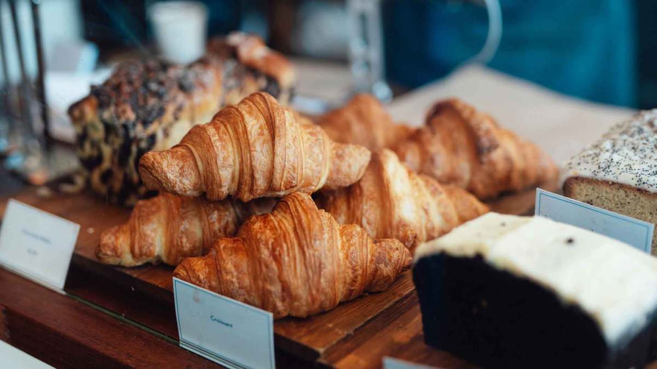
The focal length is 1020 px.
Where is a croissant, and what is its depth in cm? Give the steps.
Position in the image: (295, 261)
Edge pixels: (175, 269), (410, 257)
Size in the image = √((410 − 175)² + (269 − 257)²) = 235 px
Actual size ≈ 15.3 cm
Distance = focal length × actual size / size in the image = 1020 × 15.3 / 235 = 66.4 cm
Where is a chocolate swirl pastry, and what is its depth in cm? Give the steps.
Position in the image: (167, 108)
Edge pixels: (78, 155), (271, 50)
Size in the image = √((271 − 78)² + (155 − 50)²) = 220 px
Actual size ≈ 18.4 cm
Distance = focal length × actual size / size in the image = 1020 × 18.4 / 220 = 85.3 cm
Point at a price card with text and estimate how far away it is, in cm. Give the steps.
Position in the image: (594, 220)
Edge pixels: (536, 200), (651, 238)
Size in the image = √((651 − 536)² + (238 − 200)²) = 121 px
Actual size ≈ 8.0 cm
Distance = focal length × actual size / size in the image = 1020 × 8.0 / 121 = 67.4 cm
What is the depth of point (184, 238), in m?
0.729
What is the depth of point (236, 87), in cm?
93.6
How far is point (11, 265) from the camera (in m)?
0.804
